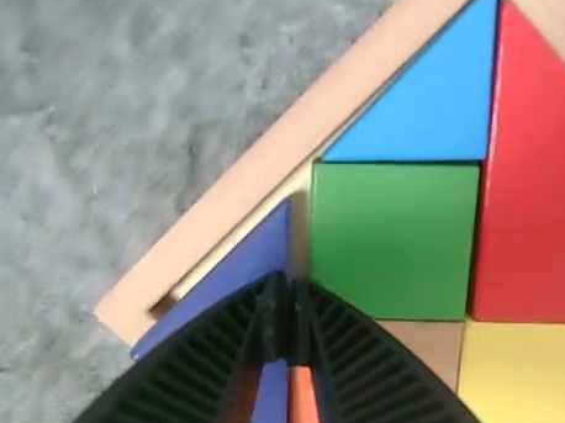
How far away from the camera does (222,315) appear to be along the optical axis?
0.365 feet

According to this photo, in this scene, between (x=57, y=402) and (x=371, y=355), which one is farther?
(x=57, y=402)

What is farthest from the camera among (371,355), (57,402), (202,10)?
(57,402)

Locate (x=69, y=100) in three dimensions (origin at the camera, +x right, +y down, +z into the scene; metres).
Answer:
(-0.047, -0.024, 0.127)

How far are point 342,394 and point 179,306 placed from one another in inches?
2.06

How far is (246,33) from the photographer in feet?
0.394

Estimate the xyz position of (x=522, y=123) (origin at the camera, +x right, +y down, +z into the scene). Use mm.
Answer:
(50, -18, 112)

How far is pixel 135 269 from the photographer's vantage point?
0.128m

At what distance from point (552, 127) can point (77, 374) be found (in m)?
0.127

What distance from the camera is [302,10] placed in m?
0.118

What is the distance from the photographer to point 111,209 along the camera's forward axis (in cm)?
13.3

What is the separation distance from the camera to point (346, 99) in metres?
0.114

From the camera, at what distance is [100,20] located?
0.122m

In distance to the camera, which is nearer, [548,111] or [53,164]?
[548,111]

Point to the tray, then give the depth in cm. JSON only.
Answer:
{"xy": [415, 31], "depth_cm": 11.0}

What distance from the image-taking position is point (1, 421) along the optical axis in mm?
151

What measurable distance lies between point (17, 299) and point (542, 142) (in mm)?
126

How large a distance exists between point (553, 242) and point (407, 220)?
0.107 feet
